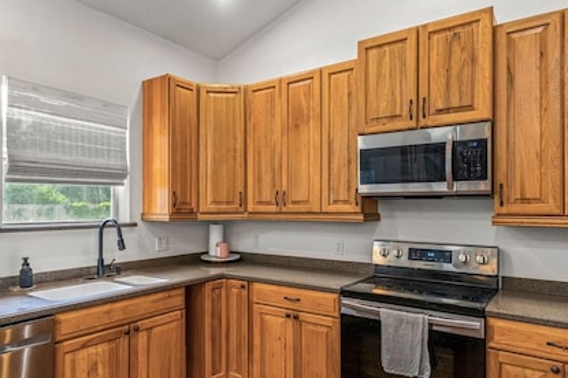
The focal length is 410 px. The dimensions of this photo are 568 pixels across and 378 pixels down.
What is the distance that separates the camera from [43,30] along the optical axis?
2.63m

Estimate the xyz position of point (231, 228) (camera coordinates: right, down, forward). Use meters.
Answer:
(-0.51, 0.38, 3.92)

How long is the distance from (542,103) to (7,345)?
300 cm

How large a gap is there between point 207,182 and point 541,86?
7.46 feet

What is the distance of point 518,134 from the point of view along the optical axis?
97.1 inches

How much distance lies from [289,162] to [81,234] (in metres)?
1.64

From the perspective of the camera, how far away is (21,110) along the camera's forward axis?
2.49m

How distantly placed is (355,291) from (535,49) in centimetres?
166

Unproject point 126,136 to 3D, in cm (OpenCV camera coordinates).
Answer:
(-124, -41, 317)

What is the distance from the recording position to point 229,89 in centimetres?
348

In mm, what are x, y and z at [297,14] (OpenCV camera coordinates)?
(96, -1468, 3627)

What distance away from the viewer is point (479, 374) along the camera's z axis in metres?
2.18

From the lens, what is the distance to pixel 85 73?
2.91 meters

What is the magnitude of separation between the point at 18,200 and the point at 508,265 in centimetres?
313

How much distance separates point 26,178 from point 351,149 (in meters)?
2.19

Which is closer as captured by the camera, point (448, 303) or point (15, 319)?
point (15, 319)

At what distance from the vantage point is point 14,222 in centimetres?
248

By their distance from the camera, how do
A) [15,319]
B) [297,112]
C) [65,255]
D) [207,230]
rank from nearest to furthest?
[15,319] → [65,255] → [297,112] → [207,230]

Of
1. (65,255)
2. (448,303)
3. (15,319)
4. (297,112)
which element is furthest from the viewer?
(297,112)

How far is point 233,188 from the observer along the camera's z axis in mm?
3445

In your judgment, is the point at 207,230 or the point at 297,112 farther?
the point at 207,230

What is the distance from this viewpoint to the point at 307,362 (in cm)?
275
